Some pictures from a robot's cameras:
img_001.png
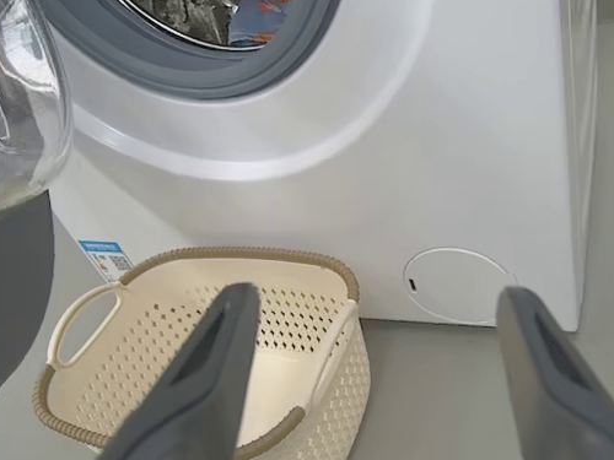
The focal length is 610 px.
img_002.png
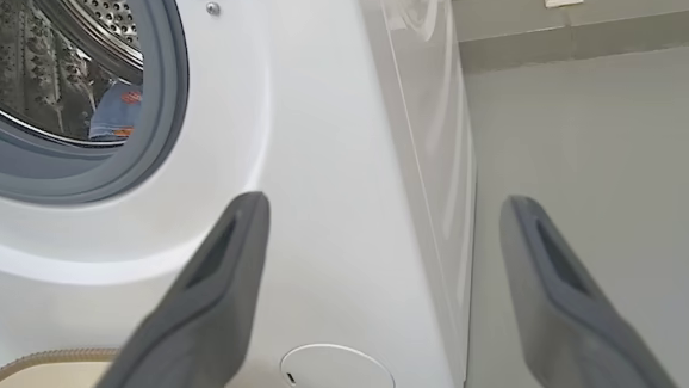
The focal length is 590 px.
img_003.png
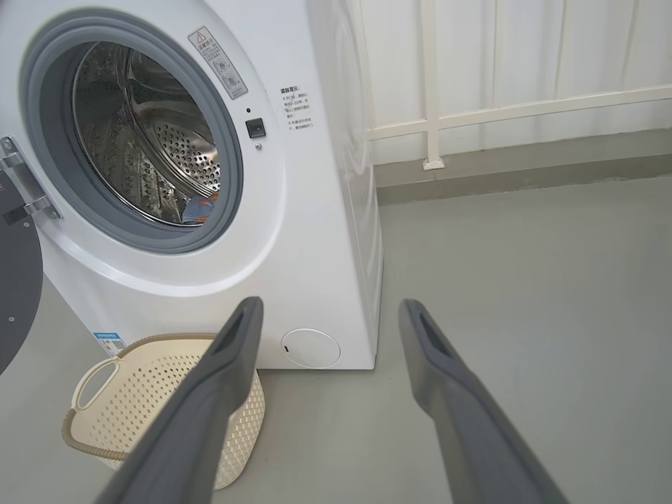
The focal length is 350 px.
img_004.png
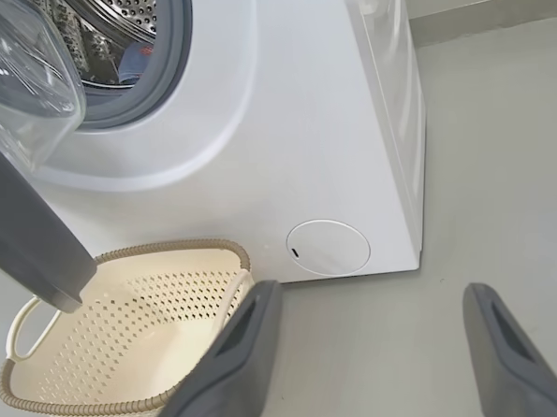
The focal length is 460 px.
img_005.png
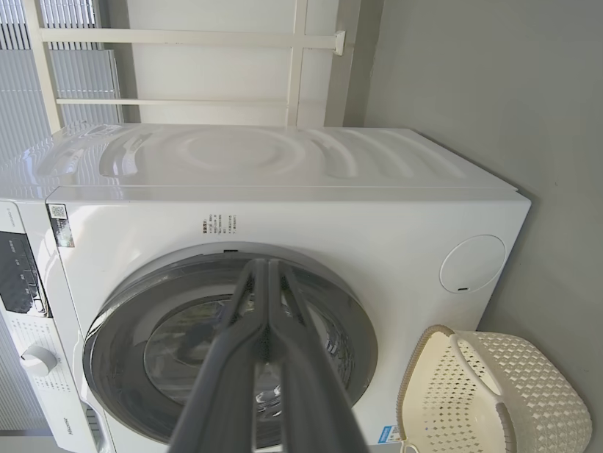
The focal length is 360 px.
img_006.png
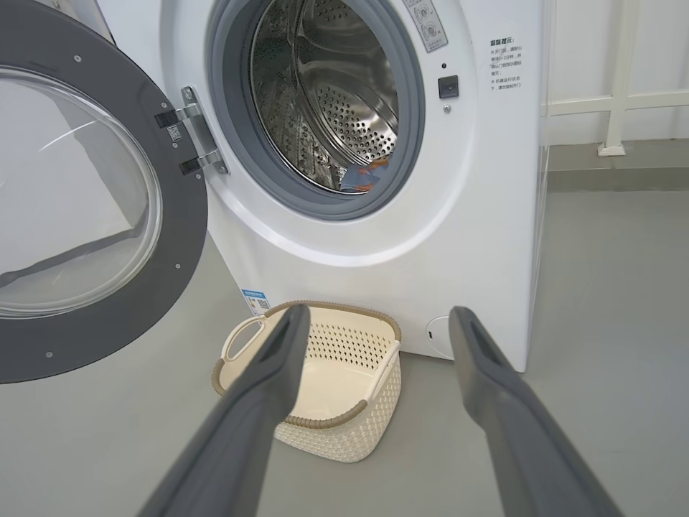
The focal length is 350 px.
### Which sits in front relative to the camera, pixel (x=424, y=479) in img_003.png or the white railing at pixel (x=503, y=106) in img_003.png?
pixel (x=424, y=479) in img_003.png

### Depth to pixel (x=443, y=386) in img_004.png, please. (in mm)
449 millimetres

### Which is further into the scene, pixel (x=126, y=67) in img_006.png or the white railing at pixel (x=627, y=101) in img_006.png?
the white railing at pixel (x=627, y=101) in img_006.png

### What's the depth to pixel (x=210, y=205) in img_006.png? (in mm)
657 millimetres

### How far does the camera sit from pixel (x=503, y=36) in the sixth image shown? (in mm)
315 millimetres

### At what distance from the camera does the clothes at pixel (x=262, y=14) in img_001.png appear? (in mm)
607 millimetres

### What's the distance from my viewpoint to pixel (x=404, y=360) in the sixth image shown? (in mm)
642 millimetres

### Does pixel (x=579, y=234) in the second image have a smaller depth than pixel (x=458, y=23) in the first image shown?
no

